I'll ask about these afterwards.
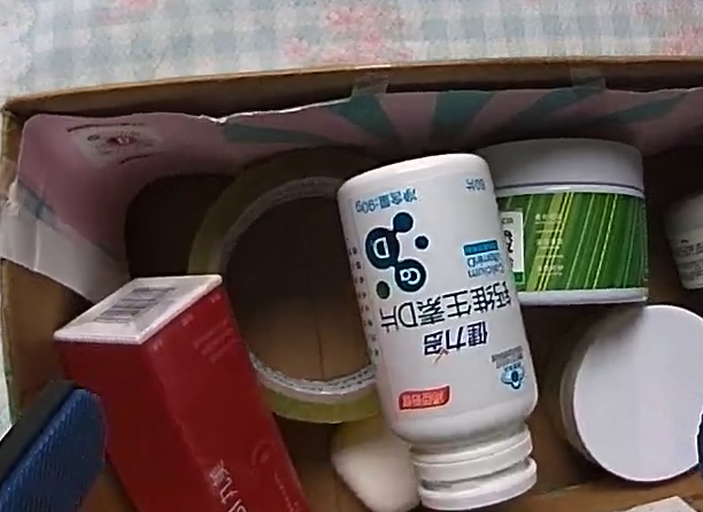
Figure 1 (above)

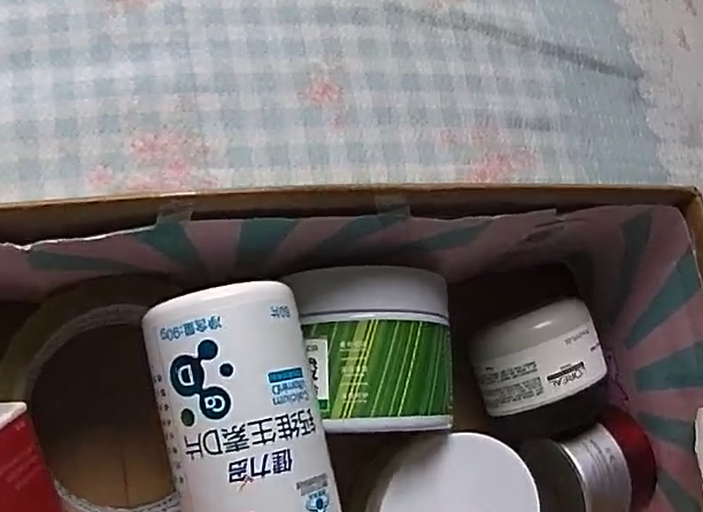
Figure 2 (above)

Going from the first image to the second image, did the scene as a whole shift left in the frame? yes
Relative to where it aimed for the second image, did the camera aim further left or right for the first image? left
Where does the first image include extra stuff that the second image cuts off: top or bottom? bottom
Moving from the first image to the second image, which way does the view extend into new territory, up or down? up
